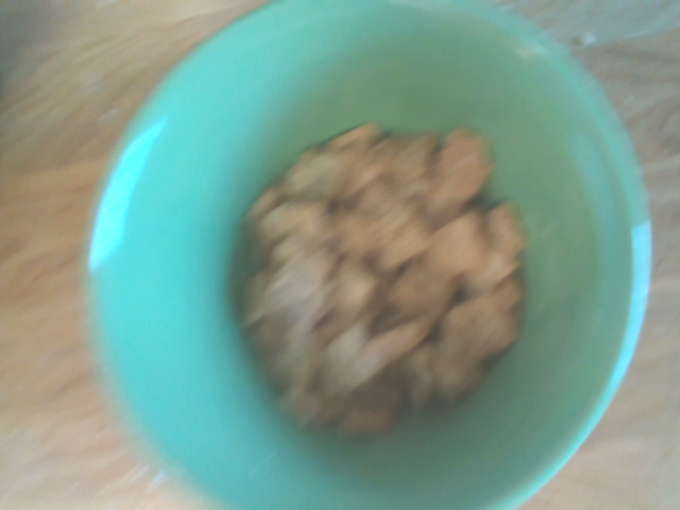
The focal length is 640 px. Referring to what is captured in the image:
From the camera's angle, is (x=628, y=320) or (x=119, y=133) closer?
(x=628, y=320)

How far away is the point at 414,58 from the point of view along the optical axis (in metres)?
0.202

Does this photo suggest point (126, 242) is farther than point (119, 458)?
No

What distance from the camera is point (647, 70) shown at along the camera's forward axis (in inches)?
9.99

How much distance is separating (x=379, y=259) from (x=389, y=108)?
53mm

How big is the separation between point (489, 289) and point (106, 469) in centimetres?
15.6

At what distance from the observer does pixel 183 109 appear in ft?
0.630

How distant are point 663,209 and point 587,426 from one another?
0.358ft

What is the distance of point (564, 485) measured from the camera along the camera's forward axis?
0.235 meters

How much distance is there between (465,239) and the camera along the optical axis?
8.58 inches

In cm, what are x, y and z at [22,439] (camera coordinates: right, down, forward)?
(-12.1, 7.2, 24.7)

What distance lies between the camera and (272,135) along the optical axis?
0.726ft

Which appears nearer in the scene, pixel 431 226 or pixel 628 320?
pixel 628 320

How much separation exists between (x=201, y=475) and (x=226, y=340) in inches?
2.02

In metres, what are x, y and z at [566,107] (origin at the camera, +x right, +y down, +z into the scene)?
(0.064, -0.040, 0.184)

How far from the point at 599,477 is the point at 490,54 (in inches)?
6.08

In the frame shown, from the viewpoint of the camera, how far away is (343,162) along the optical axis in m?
0.228

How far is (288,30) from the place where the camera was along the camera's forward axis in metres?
0.189

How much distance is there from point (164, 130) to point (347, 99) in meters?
0.064

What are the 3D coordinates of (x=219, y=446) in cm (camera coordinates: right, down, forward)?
(-3.6, 5.8, 19.0)

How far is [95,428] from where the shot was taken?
0.806 ft
